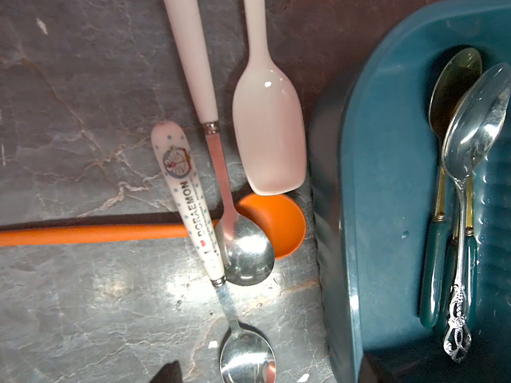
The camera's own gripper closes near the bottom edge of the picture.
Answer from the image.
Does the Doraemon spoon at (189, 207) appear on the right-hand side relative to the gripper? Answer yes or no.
no
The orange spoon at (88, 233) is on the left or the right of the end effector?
left
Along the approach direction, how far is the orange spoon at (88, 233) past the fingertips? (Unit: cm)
6.4
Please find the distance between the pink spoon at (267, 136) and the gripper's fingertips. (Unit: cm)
10.4
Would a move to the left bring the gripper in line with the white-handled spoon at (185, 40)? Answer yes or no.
yes
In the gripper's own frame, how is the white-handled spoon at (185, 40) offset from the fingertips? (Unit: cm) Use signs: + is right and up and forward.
[-4.0, 9.5, 8.9]
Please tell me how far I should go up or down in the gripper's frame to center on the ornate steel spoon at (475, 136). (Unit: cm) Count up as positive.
4.7
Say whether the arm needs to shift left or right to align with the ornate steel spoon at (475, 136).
right
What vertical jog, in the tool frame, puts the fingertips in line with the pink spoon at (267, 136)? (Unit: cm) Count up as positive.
5.4
